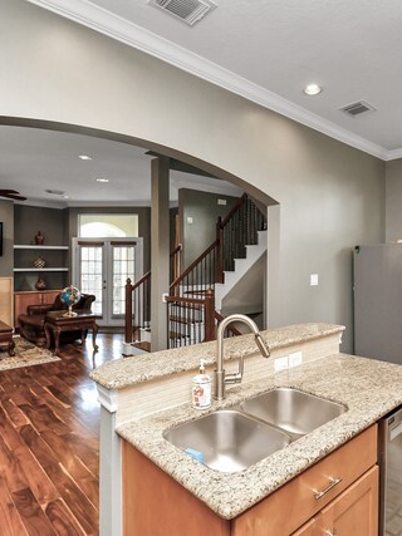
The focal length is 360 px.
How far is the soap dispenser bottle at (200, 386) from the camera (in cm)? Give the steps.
Opposite edges: (202, 359), (202, 409)
Real size ~ 21.4 cm
Size in the image = 409 - 359 = 50 px
Depth = focal length * real size / size in the image = 360 * 21.4 / 50 = 154.1 cm
